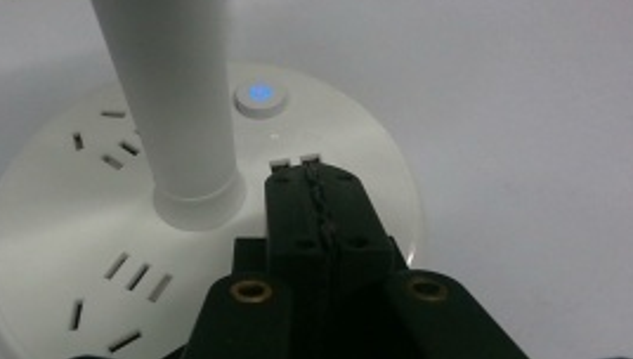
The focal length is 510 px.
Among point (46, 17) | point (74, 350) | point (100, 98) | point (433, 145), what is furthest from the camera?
point (46, 17)

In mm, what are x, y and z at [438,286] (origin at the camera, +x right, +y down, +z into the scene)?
(17, 16, 77)

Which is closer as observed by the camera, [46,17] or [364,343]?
[364,343]

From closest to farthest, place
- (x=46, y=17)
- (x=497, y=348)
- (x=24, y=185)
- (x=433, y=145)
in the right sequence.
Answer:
(x=497, y=348) < (x=24, y=185) < (x=433, y=145) < (x=46, y=17)

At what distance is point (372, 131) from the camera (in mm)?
153

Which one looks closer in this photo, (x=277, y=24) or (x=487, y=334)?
(x=487, y=334)

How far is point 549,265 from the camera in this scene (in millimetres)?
161

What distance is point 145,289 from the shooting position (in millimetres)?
116

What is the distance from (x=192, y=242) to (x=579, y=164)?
13.9 cm

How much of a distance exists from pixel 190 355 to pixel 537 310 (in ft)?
0.400

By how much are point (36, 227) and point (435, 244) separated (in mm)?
115

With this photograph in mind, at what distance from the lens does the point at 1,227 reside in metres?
0.123

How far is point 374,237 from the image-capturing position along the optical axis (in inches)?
3.31

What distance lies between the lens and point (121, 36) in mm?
85

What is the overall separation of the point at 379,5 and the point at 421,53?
38 mm

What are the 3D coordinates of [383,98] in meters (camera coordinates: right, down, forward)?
(0.026, -0.032, 0.206)

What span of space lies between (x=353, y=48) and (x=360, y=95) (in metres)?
0.030

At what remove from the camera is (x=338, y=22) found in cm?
23.7

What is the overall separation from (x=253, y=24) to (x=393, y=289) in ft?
0.606

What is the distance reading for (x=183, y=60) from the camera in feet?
0.296

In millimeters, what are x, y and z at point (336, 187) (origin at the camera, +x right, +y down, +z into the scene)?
(4, 2, 102)

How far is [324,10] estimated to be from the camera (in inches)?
9.55
